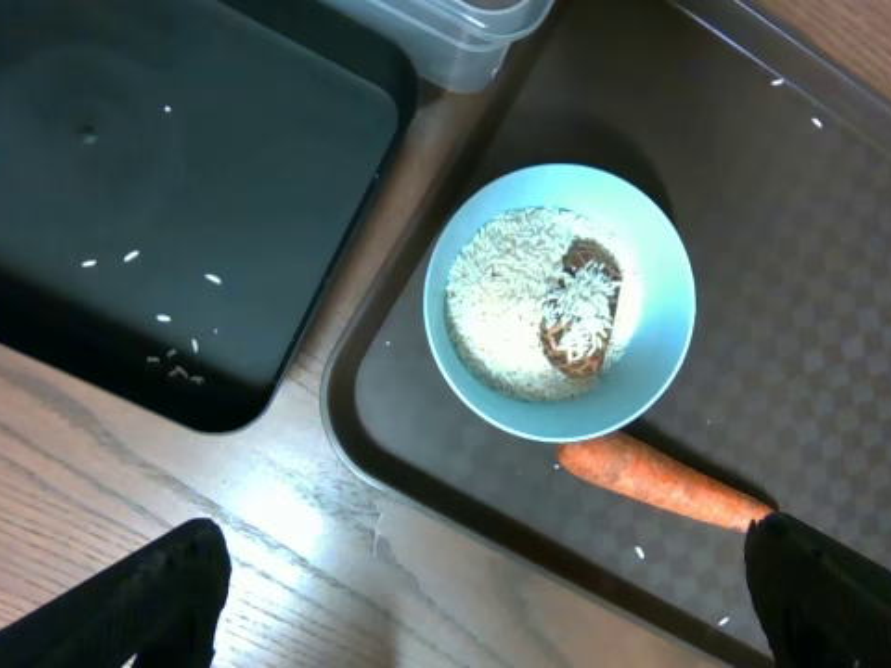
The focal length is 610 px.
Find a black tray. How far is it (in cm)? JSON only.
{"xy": [869, 398], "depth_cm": 33.2}
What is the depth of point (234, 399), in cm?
29.1
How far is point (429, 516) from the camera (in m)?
0.301
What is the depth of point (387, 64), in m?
0.278
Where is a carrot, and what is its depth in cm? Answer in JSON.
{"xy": [609, 461], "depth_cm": 28.4}
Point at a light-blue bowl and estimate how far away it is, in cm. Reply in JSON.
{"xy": [581, 188], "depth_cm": 27.9}
